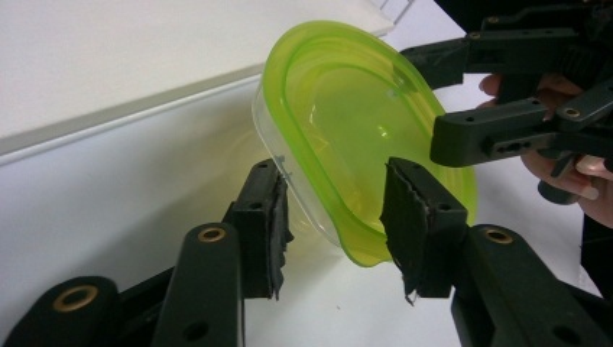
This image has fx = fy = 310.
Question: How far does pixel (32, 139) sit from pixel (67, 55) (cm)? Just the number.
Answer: 4.1

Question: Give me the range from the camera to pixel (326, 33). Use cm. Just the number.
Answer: 12.3

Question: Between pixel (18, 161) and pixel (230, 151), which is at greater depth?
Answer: pixel (230, 151)

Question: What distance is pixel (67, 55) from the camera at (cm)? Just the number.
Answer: 13.1

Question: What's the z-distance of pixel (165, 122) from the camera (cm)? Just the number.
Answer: 15.4

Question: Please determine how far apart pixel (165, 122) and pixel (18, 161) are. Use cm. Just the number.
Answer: 5.8

